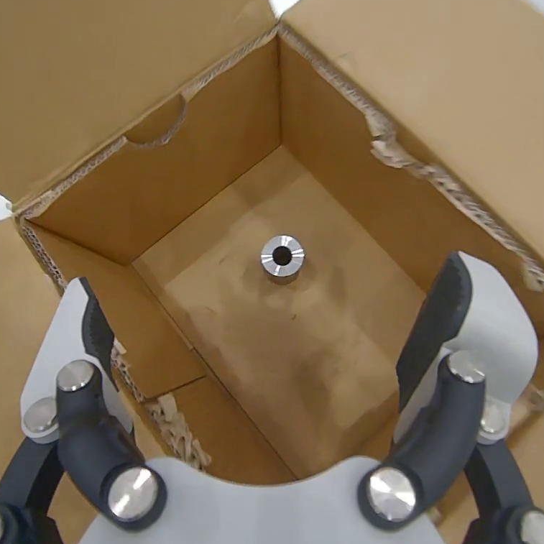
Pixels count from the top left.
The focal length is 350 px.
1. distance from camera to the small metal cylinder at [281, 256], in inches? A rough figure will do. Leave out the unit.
13
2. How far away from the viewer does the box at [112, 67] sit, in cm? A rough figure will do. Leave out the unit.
21
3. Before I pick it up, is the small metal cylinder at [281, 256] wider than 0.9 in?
yes
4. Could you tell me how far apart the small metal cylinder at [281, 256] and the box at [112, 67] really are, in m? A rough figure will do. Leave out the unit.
0.20
